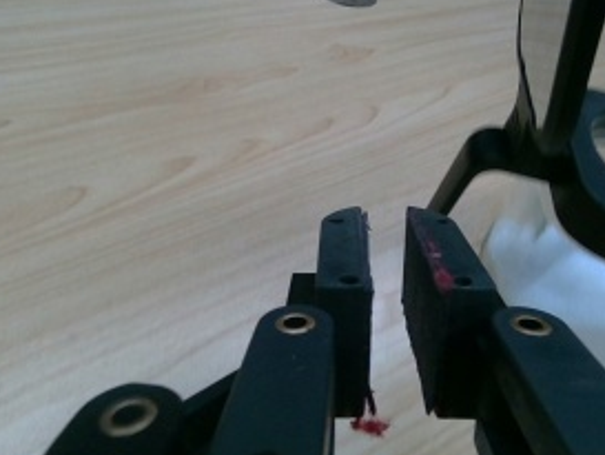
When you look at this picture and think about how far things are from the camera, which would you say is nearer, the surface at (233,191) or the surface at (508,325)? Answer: the surface at (508,325)
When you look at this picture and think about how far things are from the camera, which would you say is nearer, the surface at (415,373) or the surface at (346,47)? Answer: the surface at (415,373)
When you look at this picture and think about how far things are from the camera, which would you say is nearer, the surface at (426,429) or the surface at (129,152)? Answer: the surface at (426,429)
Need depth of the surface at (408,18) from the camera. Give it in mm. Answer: around 391 mm
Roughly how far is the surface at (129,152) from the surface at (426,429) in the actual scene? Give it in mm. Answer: around 181 mm
